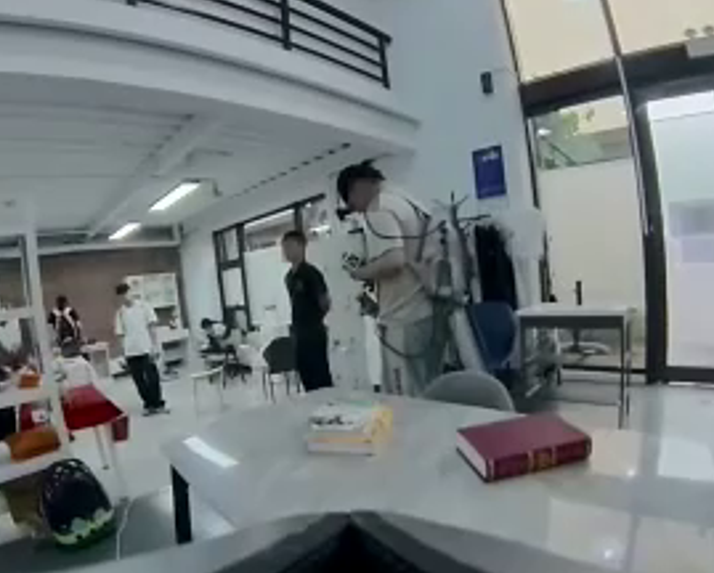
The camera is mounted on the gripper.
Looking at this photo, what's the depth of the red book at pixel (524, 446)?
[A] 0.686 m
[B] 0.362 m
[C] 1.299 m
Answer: [A]
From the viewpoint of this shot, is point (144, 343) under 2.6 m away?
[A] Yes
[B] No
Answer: [B]
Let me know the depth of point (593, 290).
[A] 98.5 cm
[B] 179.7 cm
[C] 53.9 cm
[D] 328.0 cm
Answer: [D]
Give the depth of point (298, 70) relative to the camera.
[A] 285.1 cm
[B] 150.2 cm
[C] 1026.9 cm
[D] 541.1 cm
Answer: [A]
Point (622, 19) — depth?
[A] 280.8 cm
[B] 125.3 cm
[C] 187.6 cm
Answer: [A]
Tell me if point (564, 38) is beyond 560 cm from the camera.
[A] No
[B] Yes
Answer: [A]
